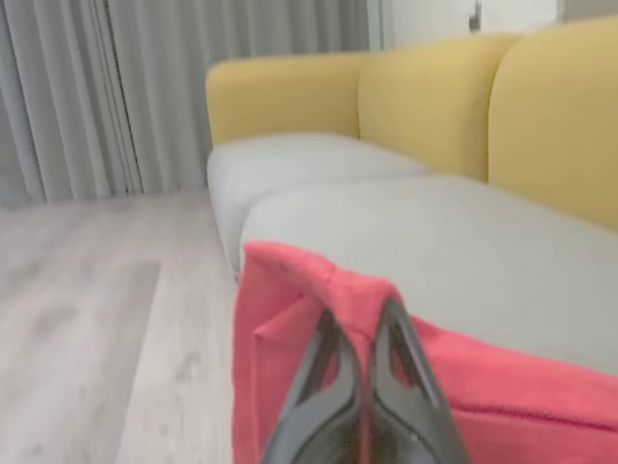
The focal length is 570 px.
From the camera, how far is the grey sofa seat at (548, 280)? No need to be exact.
61cm
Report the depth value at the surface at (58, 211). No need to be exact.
305cm
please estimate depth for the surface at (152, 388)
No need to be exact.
119cm
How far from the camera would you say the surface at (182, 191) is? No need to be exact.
333cm
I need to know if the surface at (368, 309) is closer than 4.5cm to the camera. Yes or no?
no
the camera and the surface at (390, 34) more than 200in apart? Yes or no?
no
